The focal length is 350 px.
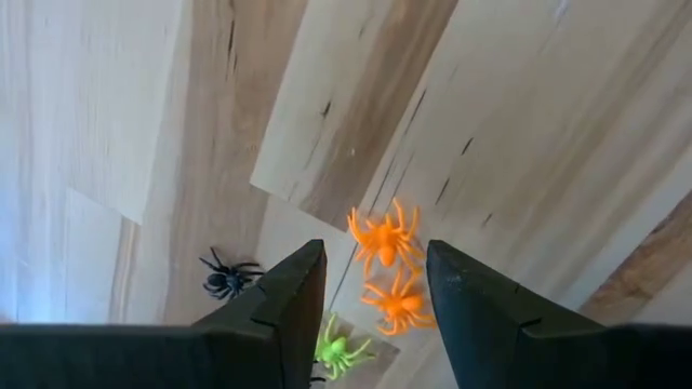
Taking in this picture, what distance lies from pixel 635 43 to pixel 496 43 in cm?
3.5

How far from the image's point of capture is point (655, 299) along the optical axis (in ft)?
0.38

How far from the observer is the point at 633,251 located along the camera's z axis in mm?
113

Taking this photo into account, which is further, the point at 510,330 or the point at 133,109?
the point at 133,109

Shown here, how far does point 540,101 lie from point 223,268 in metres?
0.14

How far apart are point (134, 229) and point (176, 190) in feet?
0.12

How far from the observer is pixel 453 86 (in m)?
0.11

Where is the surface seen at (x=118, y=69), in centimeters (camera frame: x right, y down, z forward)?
(-9.1, -5.1, 13.8)

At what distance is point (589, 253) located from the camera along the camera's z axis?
0.12 m

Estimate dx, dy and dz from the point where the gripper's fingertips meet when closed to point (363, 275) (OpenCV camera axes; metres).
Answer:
(-0.004, 0.012, 0.032)

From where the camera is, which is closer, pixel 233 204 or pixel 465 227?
pixel 465 227

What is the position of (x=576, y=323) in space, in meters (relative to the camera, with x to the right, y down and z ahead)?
(0.040, 0.022, 0.060)

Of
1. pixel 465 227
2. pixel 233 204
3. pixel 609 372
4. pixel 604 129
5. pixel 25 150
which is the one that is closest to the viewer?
pixel 609 372

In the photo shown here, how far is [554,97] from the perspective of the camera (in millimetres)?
103

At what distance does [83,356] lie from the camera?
3.4 cm

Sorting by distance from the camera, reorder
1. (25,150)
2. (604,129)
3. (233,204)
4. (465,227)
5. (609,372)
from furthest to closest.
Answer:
1. (25,150)
2. (233,204)
3. (465,227)
4. (604,129)
5. (609,372)

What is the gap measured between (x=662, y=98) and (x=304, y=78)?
106mm

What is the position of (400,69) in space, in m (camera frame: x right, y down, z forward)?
(0.017, -0.041, 0.112)

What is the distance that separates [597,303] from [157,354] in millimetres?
139

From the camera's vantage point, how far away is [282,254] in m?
0.15

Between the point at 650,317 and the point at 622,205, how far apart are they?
4.3 centimetres

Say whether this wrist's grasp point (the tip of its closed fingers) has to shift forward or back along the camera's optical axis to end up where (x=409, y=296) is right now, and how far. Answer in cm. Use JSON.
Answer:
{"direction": "forward", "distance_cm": 3.0}

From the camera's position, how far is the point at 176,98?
5.35 inches

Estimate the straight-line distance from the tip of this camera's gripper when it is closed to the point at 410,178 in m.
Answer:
0.03

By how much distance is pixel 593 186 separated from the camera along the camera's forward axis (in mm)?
109

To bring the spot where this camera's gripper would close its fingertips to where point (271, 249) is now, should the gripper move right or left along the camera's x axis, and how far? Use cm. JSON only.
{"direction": "left", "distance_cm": 4.3}

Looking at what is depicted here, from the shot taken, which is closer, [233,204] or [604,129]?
[604,129]
